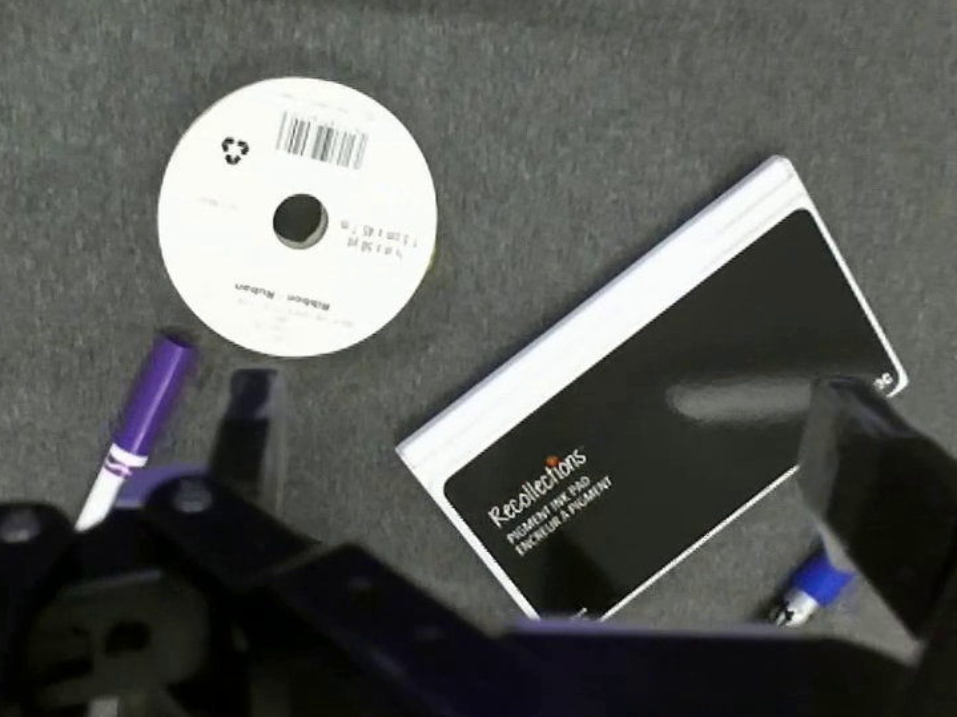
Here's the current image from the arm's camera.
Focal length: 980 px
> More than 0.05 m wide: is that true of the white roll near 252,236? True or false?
True
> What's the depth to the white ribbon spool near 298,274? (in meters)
0.358
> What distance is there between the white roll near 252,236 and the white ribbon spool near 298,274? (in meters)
0.022
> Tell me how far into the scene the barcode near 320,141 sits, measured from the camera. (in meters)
0.346
